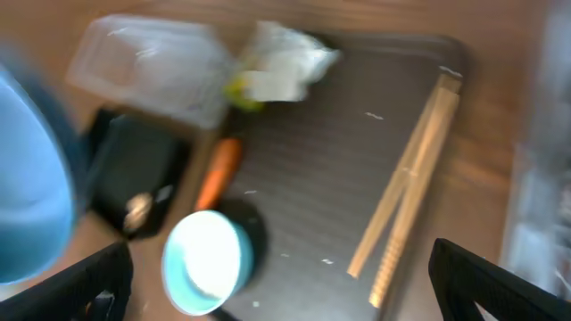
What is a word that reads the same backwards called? A palindrome
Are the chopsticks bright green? No, the two sticks are a light tan, wood-like colour.
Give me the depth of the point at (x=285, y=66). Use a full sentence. Relative to the camera, the point at (x=285, y=66) sits at a depth of 39.4 cm.
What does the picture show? A blurry view from above of a dark tray on a brown surface, with two tan sticks, an orange object, a round blue-and-white item and a clear container around it.
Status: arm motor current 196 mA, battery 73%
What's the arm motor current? The arm motor current is 196 mA.
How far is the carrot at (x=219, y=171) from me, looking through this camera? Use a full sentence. Seen from the camera, the carrot at (x=219, y=171) lies at a depth of 40.8 cm.
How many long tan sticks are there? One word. Two
